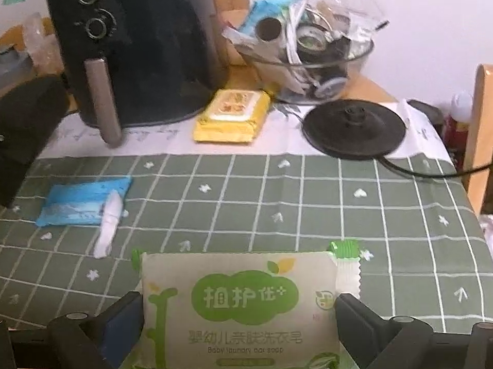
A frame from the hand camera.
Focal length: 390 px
Query: Pulling a string tight with the blue packet @ x=84, y=203 as the anchor and the yellow wipes pack as the far end, which way does it stretch in the image, left or right?
Result: right
Query: Poking the black air fryer so it moves away from the image's vertical centre line: right or left side?
Result: right
Query: Does nudging the yellow wipes pack toward the left edge of the picture mean closing in on the blue packet @ x=84, y=203 sideways?
Result: yes
Query: Reading the photo as a north-up map, which of the yellow wipes pack or the blue packet @ x=84, y=203 would you reach first when walking in from its northern edge?
Result: the yellow wipes pack
Query: If you rotated this photo by 180 degrees, would the black air fryer be the higher of the two, compared with the blue packet @ x=84, y=203?
Result: no
